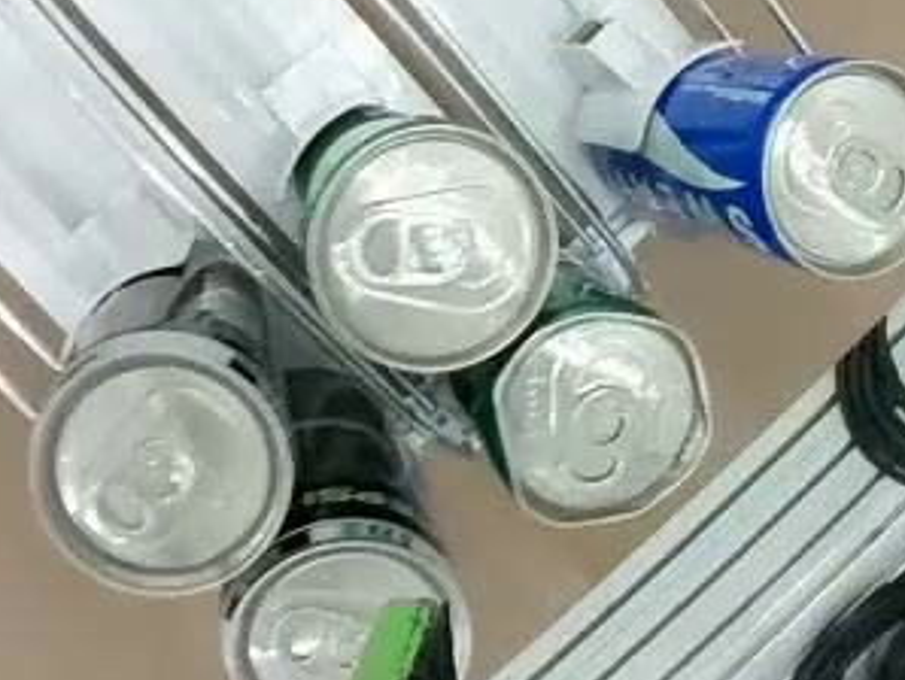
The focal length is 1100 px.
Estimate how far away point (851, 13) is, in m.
0.397
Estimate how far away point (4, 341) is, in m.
0.329
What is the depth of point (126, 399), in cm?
20.5
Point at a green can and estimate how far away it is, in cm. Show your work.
Location: (593, 411)
Opposite edges: (512, 485), (671, 326)
Size in pixels = √((671 - 512)² + (485 - 326)²) = 225 px
True size ≈ 4.9 cm
Depth = focal length · true size / size in pixels = 1100 · 4.9 / 225 = 24.0 cm
